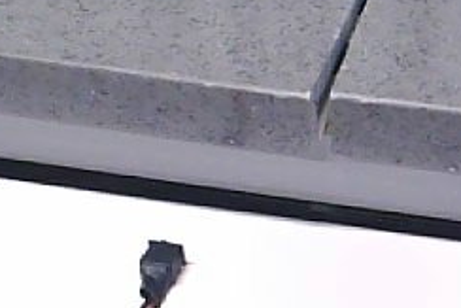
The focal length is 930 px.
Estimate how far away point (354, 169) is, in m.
0.529
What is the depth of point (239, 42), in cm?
51.8
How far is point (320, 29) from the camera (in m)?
0.529
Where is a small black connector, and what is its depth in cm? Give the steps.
Pixel: (163, 263)
Edge pixels: (145, 297), (171, 245)
Size in pixels = √((171 - 145)² + (297 - 245)²) = 58 px
Real size ≈ 3.4 cm
Distance = focal length · real size / size in pixels = 930 · 3.4 / 58 = 54.5 cm
